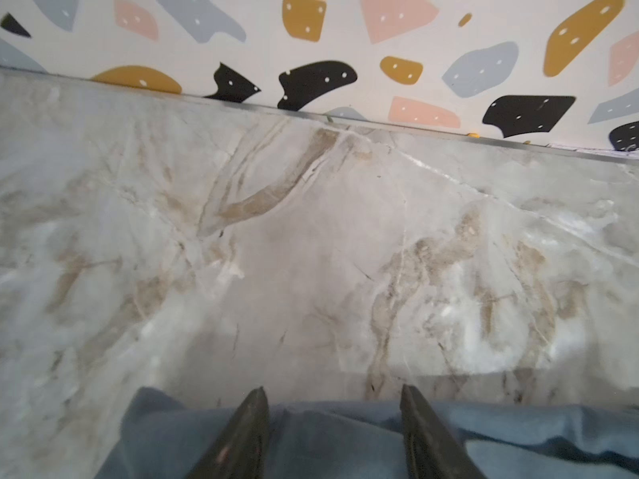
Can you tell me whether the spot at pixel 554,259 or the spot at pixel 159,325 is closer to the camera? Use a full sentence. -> Comparing the spot at pixel 554,259 and the spot at pixel 159,325, the smaller distance from the camera belongs to the spot at pixel 159,325.
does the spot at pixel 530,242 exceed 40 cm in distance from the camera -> nope
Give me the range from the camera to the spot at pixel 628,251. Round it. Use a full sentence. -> The distance from the camera to the spot at pixel 628,251 comes out to 16 cm.
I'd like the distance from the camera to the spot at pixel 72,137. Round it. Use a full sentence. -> Relative to the camera, the spot at pixel 72,137 sits at a depth of 15 cm.
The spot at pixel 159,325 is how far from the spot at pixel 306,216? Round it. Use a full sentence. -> The Euclidean distance from the spot at pixel 306,216 to the spot at pixel 159,325 measures 8 cm.
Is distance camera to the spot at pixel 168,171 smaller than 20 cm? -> yep
